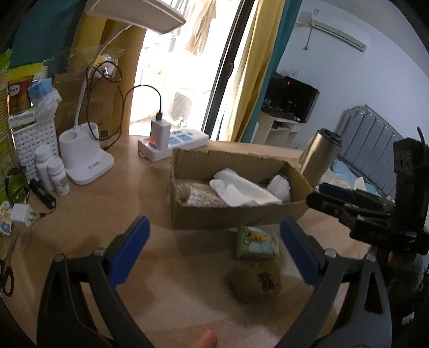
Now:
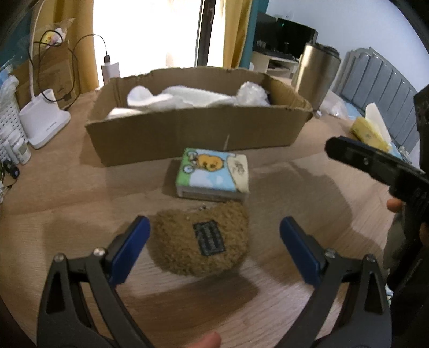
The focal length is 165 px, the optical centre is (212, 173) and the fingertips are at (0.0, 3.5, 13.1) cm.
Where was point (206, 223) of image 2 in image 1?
[263, 273]
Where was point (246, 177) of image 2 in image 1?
[278, 246]
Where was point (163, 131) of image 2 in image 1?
[233, 216]
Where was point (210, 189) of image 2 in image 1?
[260, 254]
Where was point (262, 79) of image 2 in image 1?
[282, 165]
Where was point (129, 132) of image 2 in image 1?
[211, 215]
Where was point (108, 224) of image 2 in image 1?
[188, 275]
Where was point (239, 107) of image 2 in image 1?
[281, 205]
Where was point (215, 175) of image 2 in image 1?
[262, 245]
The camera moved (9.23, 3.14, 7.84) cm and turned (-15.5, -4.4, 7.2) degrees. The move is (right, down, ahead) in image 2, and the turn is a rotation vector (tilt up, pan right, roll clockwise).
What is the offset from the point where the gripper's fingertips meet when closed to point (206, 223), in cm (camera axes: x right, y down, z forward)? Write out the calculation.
Same point in image 1: (263, 273)
Lens distortion: too large to triangulate
Estimated depth ≈ 10.8 cm
Right of the camera ≈ -0.5 cm
Down from the camera ≈ 3.4 cm
From the fingertips = (right, down, depth) - fingertips = (-0.5, 3.4, 10.8) - (0.0, 3.5, 13.1) = (-0.5, -0.1, -2.3) cm
Between the fingers? yes
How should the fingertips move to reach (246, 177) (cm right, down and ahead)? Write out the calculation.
Same point in image 1: (278, 246)
Lens distortion: too large to triangulate
Estimated depth ≈ 14.6 cm
Right of the camera = (x - centre x) · depth / focal length = (246 - 212) · 14.6 / 165 = 3.0 cm
Down from the camera = (y - centre y) · depth / focal length = (177 - 173) · 14.6 / 165 = 0.4 cm
From the fingertips = (right, down, depth) - fingertips = (3.0, 0.4, 14.6) - (0.0, 3.5, 13.1) = (3.0, -3.1, 1.5) cm
Between the fingers? no
